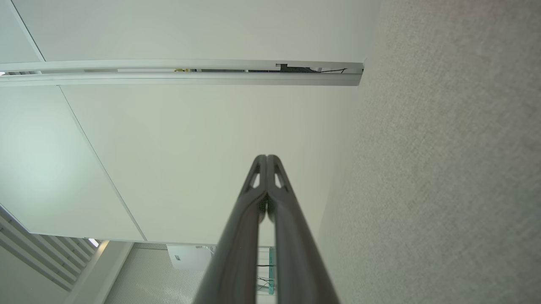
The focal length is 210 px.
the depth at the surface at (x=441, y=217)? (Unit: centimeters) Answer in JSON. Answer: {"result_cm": 15.8}
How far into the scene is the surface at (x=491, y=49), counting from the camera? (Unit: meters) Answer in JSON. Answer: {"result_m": 0.121}
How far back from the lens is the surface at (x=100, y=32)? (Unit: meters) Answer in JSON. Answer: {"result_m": 0.592}
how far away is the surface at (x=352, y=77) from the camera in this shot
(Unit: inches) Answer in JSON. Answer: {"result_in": 25.2}
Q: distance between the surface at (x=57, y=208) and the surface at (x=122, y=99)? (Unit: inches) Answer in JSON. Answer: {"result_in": 38.3}
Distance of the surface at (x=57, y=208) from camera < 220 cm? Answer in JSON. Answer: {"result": true}
